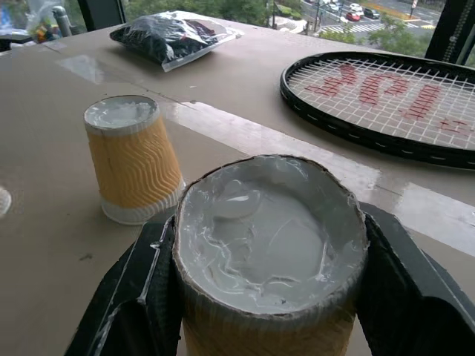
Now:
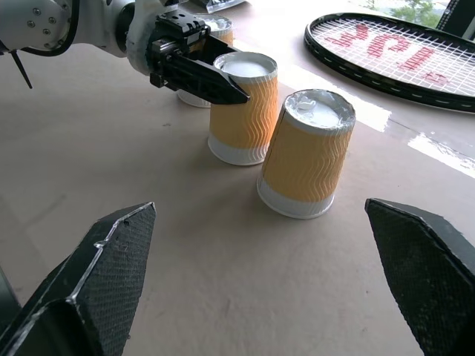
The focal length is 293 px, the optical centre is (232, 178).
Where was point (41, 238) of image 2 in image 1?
out of view
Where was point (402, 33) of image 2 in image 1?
[395, 69]
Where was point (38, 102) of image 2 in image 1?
out of view
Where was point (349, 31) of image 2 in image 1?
[333, 74]
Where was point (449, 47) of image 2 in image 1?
[456, 80]
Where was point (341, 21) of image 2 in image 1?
[321, 63]
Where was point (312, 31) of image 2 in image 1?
[289, 80]
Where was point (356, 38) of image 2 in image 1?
[343, 83]
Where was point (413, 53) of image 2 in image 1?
[416, 95]
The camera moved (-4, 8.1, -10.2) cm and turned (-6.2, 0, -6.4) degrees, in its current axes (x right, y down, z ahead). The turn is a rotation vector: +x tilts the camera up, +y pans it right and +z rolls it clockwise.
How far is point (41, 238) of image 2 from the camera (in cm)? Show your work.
In image 1: out of view, so can't triangulate
Estimated depth ~ 21.6 cm
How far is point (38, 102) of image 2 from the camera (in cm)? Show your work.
In image 1: out of view, so can't triangulate
Estimated depth ~ 33.3 cm
